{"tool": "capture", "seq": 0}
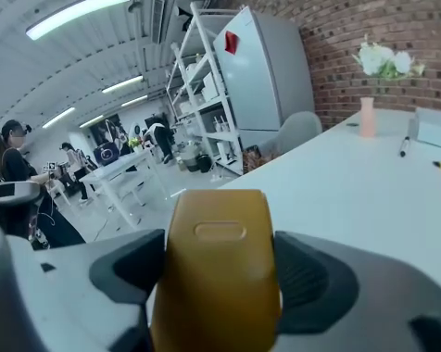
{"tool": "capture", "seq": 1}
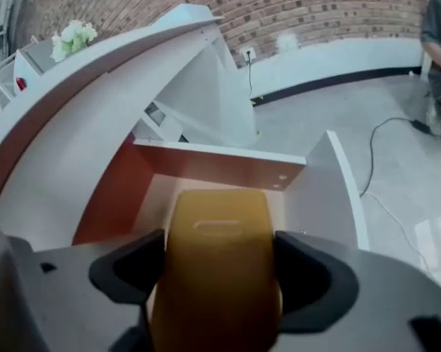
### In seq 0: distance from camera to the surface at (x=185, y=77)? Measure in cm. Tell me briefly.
Maybe 175cm.

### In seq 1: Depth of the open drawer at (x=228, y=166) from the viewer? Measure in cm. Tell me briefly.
Around 22cm.

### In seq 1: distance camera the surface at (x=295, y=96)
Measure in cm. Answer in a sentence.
It's roughly 97cm from the lens.

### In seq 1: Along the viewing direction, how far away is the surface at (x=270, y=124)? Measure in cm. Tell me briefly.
96cm.

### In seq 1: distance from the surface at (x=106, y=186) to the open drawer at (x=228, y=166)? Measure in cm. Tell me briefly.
Close to 19cm.

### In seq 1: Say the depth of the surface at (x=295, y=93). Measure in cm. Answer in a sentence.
I'd say 97cm.

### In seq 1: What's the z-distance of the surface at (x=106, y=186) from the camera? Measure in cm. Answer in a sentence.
It's about 17cm away.

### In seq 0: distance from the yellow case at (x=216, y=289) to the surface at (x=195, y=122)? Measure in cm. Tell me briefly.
~241cm

